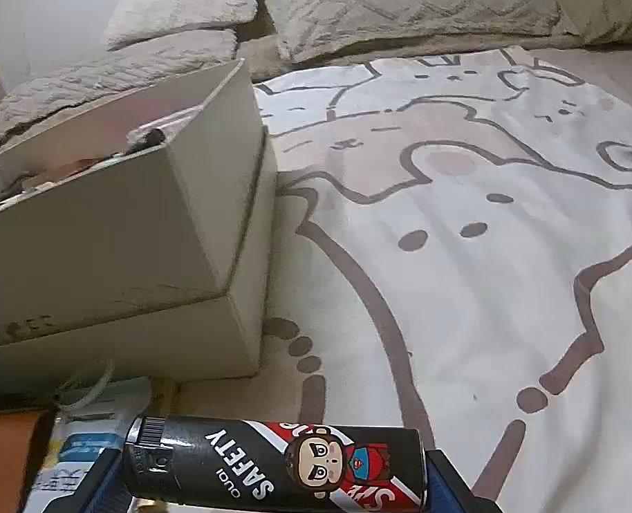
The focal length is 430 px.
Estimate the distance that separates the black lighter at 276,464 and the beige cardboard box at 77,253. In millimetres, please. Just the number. 124
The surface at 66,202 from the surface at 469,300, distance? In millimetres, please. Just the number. 189
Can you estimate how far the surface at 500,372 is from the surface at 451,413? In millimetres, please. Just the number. 30
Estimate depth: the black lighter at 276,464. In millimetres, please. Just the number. 91
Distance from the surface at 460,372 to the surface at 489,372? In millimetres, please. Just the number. 13
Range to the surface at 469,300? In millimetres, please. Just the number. 207
